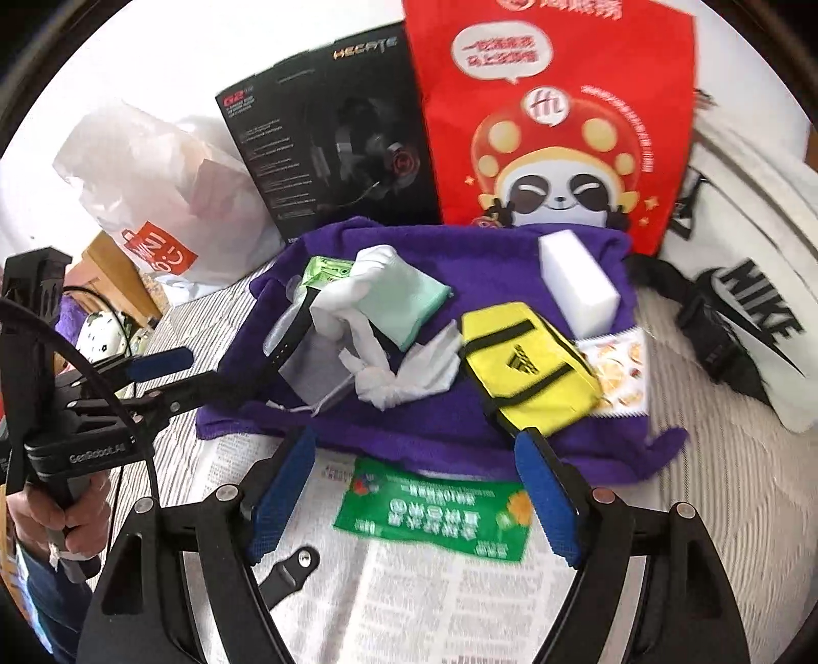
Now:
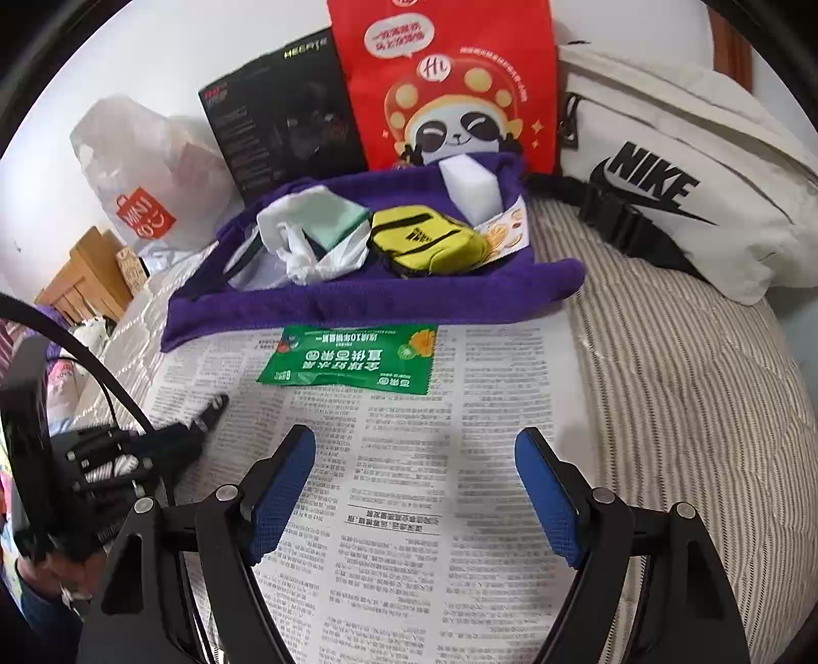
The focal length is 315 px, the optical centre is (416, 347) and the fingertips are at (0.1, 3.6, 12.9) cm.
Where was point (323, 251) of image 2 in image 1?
[396, 351]
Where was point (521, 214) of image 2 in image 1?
[640, 356]
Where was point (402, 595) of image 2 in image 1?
out of view
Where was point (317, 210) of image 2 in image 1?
[386, 293]
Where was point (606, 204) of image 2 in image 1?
[710, 322]
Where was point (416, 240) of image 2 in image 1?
[520, 370]
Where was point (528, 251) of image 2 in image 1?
[646, 419]
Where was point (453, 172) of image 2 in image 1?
[560, 265]
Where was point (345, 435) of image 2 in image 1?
[438, 596]
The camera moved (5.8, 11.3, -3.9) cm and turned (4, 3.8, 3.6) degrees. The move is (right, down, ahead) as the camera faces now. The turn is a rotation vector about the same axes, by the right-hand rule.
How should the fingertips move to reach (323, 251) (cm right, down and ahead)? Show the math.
Match in image 1: (396, 351)
Lens distortion: small
Corrected for the turn = (396, 351) rotated by (-4, -3.8, -3.6) degrees = (376, 375)
Parallax in y = 375 − 251 = 124 px
Pixels from centre = 375 − 347 = 28 px
Depth = (focal length × move down − pixels from centre × move ahead) ÷ parallax = (315 × 11.3 − 28 × (-3.9)) ÷ 124 = (3559.5 − (-109.2)) ÷ 124 = 3668.7 ÷ 124 = 29.6 cm
Right of the camera ≈ -9.3 cm
Down from the camera ≈ -9.7 cm
Offset = (right, down, depth) − fingertips = (-9.3, -9.7, 29.6) − (0.1, 3.6, 12.9) = (-9.4, -13.3, 16.7) cm
Is that point where the fingertips would close? no
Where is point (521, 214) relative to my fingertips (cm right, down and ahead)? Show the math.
Match in image 1: (640, 356)
Lens distortion: too large to triangulate
Depth by eye ≈ 22.1 cm
Right of the camera ≈ 8.3 cm
Down from the camera ≈ -10.4 cm
Offset = (right, down, depth) − fingertips = (8.3, -10.4, 22.1) − (0.1, 3.6, 12.9) = (8.2, -14.0, 9.2) cm
Is that point where the fingertips would close? no
